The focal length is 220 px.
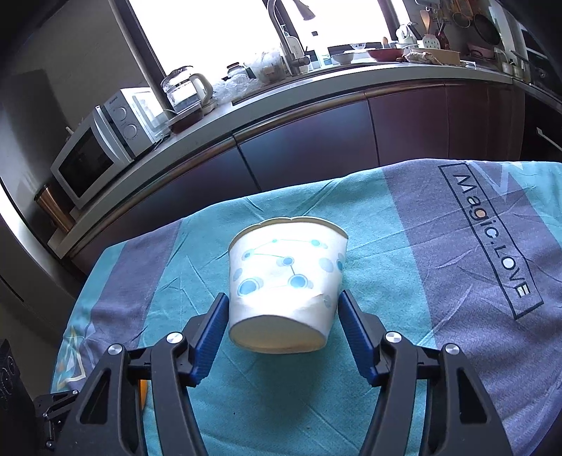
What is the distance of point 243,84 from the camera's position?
674 mm

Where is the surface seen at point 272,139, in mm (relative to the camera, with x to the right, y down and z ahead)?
(-23, -234, 444)

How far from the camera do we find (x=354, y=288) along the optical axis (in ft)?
0.451

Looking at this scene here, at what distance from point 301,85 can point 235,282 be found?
1.483ft

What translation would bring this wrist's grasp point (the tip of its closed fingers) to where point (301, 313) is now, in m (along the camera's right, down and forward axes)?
(0.008, -0.005, -0.035)

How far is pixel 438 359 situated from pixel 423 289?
0.064m

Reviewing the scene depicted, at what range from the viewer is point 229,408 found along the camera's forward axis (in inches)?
4.23

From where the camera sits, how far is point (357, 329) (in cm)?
8.5

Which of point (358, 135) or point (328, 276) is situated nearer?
point (328, 276)

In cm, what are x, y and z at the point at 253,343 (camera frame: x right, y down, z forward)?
(-1.6, 5.6, 11.0)

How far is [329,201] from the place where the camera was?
19.9 centimetres

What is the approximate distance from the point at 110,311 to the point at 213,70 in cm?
103.3

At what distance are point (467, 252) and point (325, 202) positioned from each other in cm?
13.5

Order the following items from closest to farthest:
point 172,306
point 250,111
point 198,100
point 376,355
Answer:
point 376,355 → point 172,306 → point 250,111 → point 198,100

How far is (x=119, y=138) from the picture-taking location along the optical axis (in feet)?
1.557

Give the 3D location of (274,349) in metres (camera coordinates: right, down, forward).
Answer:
(-0.005, 0.061, 0.113)

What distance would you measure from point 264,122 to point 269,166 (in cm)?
10.6

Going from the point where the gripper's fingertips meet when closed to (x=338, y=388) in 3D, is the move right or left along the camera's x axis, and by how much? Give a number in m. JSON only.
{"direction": "right", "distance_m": 0.030}

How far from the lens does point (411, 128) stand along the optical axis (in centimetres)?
47.4

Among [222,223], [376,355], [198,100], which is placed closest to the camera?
[376,355]

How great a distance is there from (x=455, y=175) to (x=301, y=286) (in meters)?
0.191

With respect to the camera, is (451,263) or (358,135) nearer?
(451,263)

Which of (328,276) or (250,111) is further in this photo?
(250,111)

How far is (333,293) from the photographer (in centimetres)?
11.1

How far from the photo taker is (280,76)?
69.5cm

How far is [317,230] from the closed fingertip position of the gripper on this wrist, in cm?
4.9

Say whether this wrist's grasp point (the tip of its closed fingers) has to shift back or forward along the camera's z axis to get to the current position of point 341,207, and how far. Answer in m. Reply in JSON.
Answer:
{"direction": "forward", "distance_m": 0.062}
